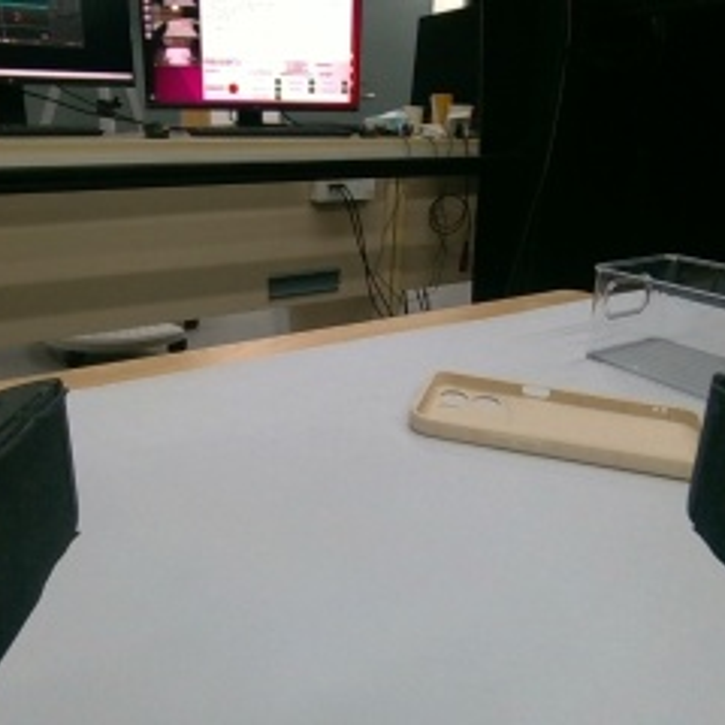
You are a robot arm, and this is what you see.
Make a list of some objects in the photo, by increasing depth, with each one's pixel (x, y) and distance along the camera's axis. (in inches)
1. beige phone case: [557, 424]; 15.8 in
2. black computer monitor: [246, 58]; 70.6 in
3. black keyboard: [276, 131]; 71.9 in
4. black computer monitor: [448, 43]; 86.5 in

